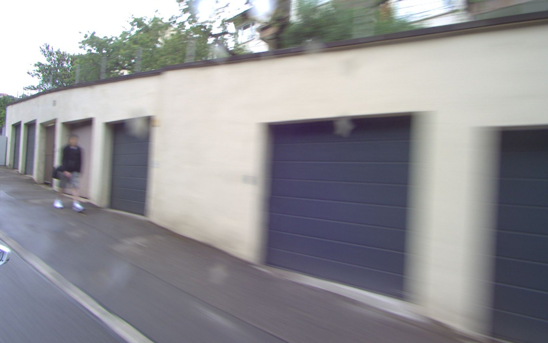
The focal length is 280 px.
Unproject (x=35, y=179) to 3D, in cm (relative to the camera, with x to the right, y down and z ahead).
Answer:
(-949, 0, 1117)

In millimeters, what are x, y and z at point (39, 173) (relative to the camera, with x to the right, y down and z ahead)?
(-9279, -219, 11096)

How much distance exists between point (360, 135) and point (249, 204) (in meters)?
2.01

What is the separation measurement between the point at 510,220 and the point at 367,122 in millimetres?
1925

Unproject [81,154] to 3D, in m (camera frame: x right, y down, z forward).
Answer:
(-4.91, -0.61, 7.14)

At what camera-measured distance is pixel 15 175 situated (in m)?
12.6

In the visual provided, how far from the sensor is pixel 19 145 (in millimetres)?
15121

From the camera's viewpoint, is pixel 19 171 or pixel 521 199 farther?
pixel 19 171

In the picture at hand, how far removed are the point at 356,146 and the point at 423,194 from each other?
40.9 inches

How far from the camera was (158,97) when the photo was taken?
20.3 feet

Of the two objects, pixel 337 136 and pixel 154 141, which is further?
pixel 154 141

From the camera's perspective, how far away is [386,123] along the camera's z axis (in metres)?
3.69

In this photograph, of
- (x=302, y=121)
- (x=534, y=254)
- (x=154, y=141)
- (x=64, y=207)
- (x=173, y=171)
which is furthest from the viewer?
(x=64, y=207)

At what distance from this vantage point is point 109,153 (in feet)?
25.5

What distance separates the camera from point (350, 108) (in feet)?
12.5

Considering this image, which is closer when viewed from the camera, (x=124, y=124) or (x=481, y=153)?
(x=481, y=153)

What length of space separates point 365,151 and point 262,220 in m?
1.96

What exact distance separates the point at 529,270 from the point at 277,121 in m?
3.51

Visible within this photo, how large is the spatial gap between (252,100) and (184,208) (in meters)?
2.43

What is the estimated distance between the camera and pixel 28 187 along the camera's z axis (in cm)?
975

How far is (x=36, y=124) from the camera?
11.2 meters

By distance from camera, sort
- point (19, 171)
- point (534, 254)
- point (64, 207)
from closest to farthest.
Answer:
point (534, 254) < point (64, 207) < point (19, 171)

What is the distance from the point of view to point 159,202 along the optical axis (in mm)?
5933
